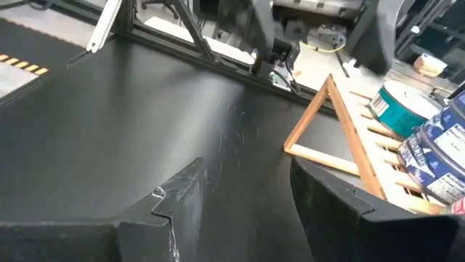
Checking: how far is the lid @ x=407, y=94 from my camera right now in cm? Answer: 29.7 centimetres.
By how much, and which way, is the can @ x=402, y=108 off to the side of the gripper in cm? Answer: Right by 18.0 centimetres.
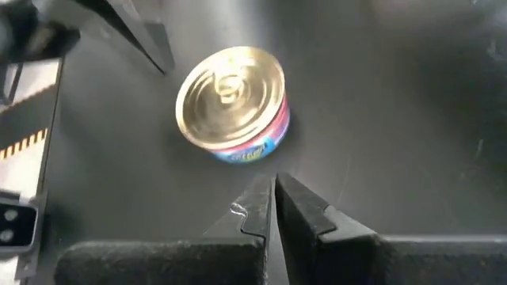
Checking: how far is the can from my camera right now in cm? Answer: 18.2 centimetres.
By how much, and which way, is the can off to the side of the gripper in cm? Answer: Left by 2.4 centimetres.
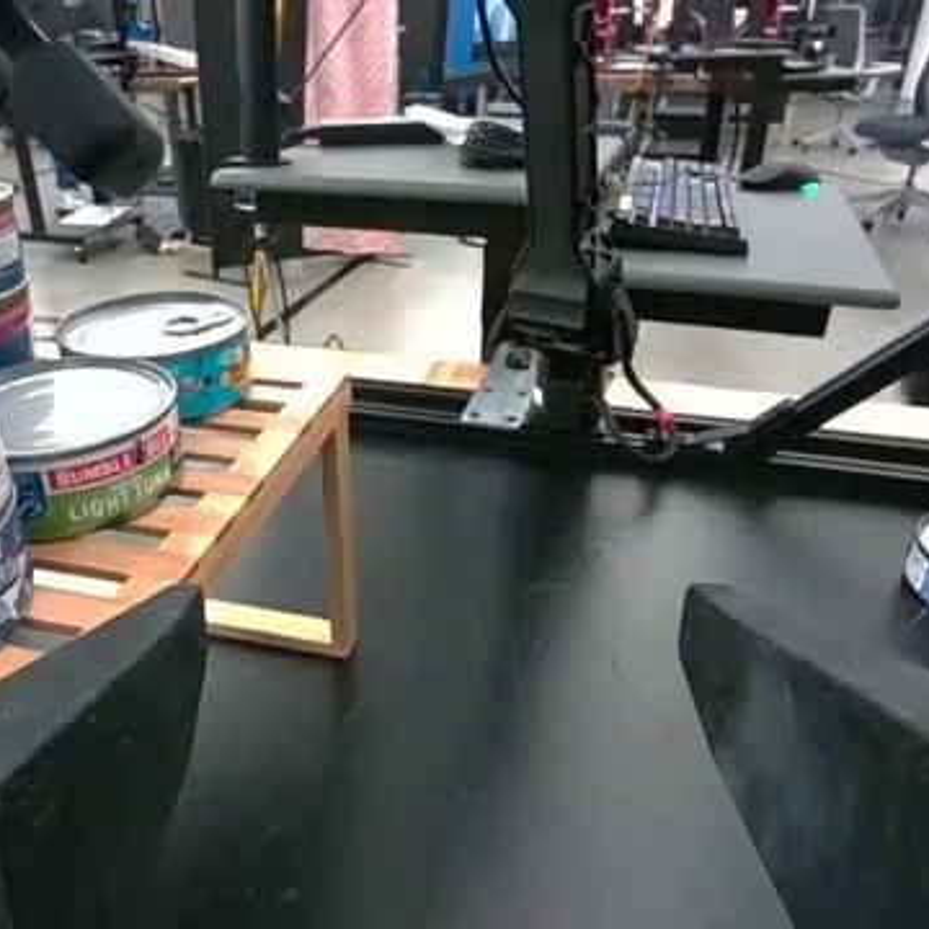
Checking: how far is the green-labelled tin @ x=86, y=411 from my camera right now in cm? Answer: 29.4 centimetres.
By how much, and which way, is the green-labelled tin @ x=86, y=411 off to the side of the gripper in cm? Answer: Left by 11.1 centimetres.
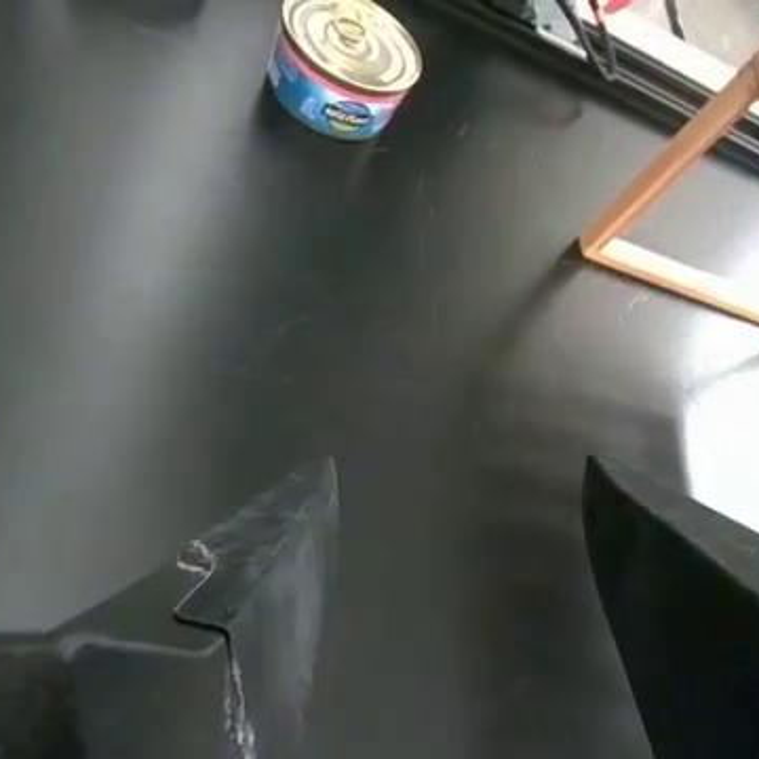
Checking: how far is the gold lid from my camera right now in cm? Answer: 39.6 centimetres.
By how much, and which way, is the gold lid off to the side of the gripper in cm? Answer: Left by 4.2 centimetres.
